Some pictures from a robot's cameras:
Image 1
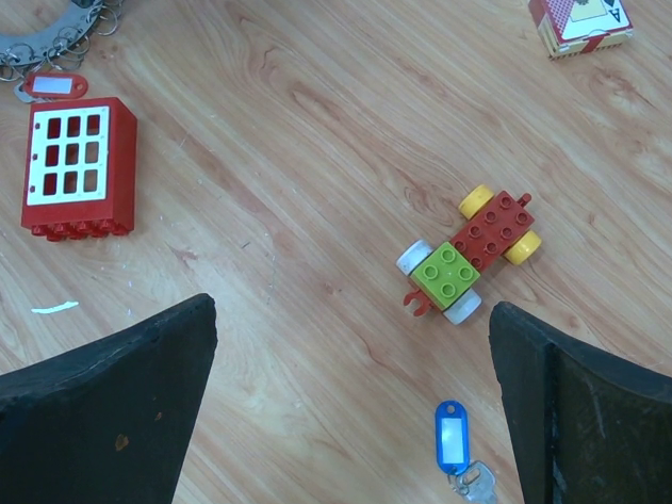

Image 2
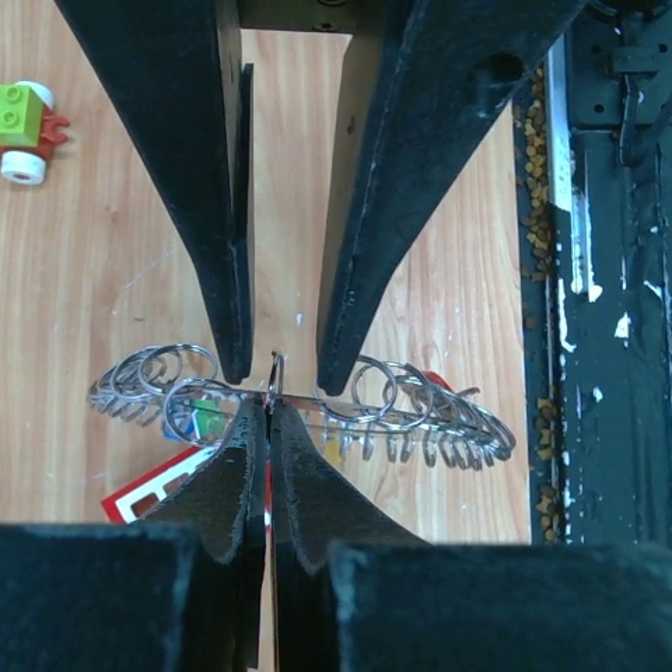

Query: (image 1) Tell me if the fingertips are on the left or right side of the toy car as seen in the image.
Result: left
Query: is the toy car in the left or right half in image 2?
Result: left
